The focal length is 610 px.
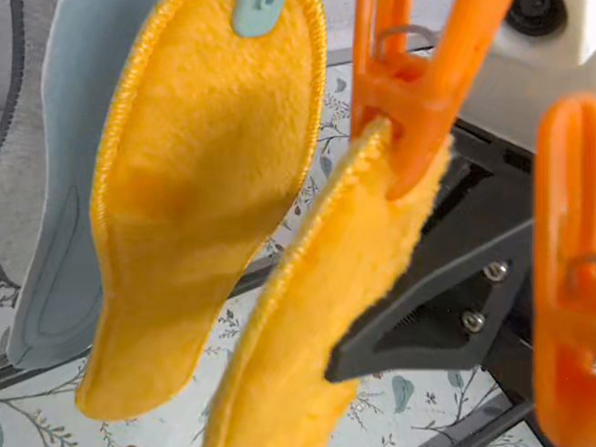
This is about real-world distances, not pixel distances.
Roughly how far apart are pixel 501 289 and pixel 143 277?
0.389 ft

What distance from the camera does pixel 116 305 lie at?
21.8cm

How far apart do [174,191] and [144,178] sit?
0.014 m

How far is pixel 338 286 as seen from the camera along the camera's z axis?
159mm

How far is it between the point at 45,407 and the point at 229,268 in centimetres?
24.8

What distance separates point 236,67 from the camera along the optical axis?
0.621 feet

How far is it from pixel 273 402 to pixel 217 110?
0.086 m

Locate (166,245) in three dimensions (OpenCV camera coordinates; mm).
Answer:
(-49, 7, 214)

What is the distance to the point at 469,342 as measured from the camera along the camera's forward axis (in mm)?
201

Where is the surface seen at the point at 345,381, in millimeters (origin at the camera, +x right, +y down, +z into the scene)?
(13, 46, 196)

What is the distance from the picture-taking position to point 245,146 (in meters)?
0.206

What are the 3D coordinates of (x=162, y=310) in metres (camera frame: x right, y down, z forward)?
(-0.055, 0.032, 0.235)

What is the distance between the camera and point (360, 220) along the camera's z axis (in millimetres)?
146

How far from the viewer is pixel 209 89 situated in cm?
18.9

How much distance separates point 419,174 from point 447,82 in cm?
2.7

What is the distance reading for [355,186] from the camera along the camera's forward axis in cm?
13.7

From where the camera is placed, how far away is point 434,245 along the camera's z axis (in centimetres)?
20.1
